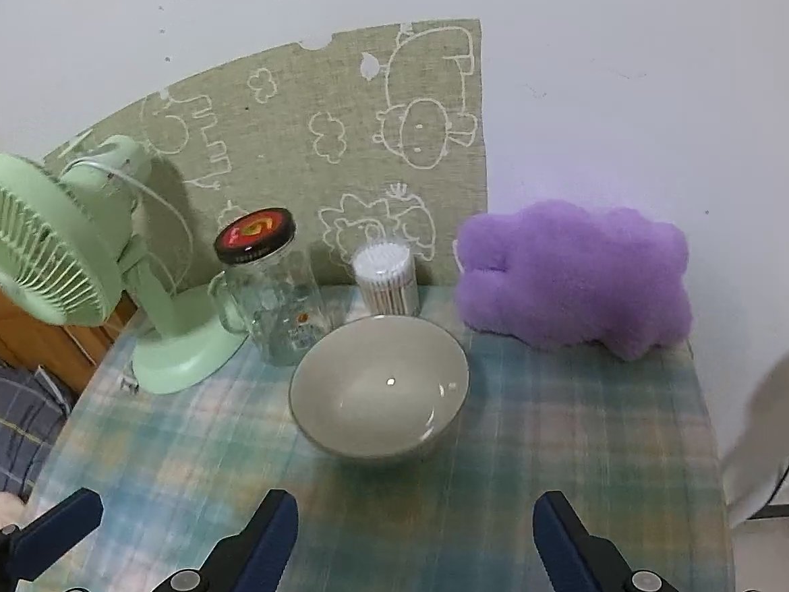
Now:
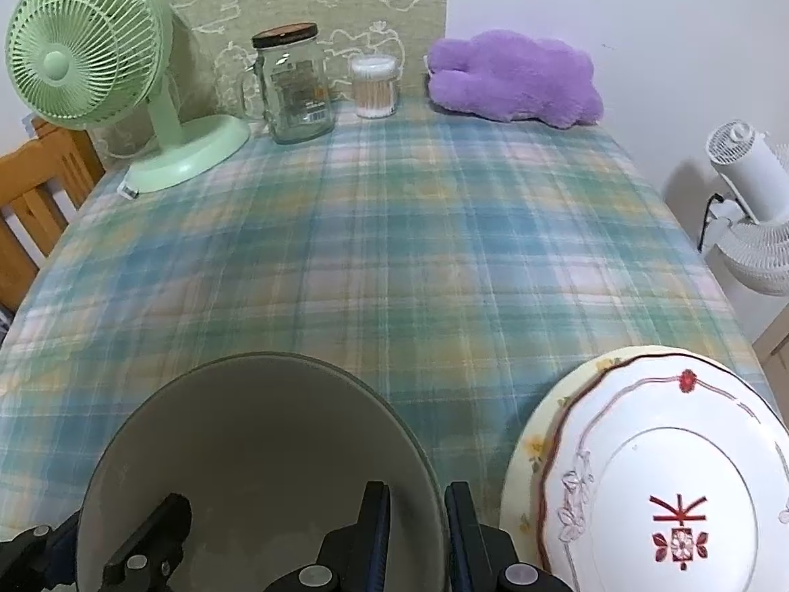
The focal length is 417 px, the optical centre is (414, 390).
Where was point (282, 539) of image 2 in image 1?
out of view
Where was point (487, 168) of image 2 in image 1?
[487, 472]
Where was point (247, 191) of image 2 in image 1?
[218, 447]
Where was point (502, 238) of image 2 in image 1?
out of view
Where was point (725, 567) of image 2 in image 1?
out of view
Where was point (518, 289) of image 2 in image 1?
out of view
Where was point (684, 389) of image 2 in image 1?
out of view
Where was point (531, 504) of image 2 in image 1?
out of view
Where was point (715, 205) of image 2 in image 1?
out of view
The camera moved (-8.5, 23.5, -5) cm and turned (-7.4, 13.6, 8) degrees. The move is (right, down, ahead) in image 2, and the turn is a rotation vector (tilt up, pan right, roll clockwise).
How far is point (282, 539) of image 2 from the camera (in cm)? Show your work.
In image 1: out of view, so can't triangulate
Depth ≈ 15.2 cm
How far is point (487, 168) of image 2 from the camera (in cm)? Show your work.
In image 1: (487, 472)
Lens distortion: too large to triangulate
Depth ≈ 36.4 cm
